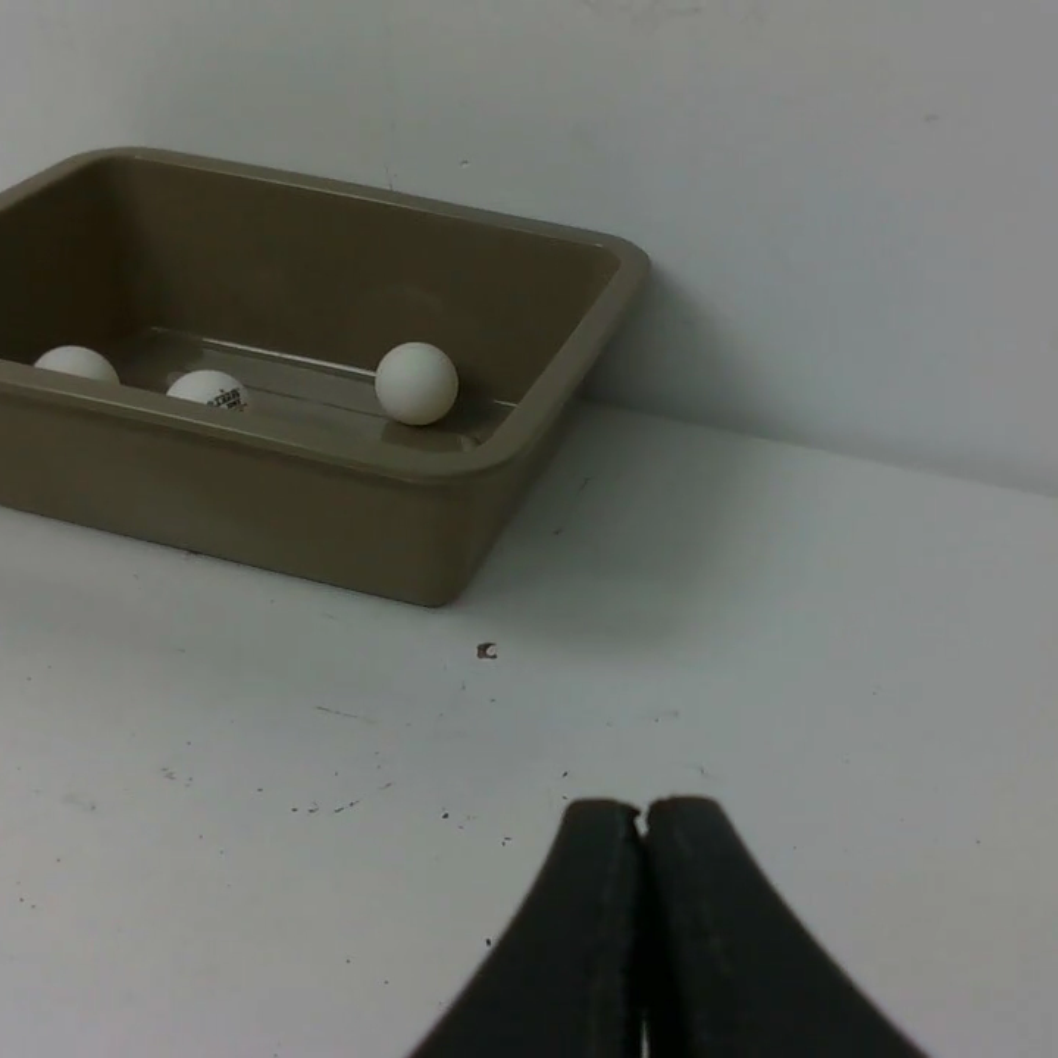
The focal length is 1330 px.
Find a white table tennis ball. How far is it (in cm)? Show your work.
Position in the image: (416, 379)
Endpoints: (375, 384), (457, 384)
Size in the image = 457 - 375 = 82 px
True size ~ 3.9 cm
Depth = focal length * true size / size in the image = 1330 * 3.9 / 82 = 63.3 cm
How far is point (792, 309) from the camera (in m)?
0.640
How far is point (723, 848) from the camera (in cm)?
10.4
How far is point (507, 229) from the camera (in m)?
0.636
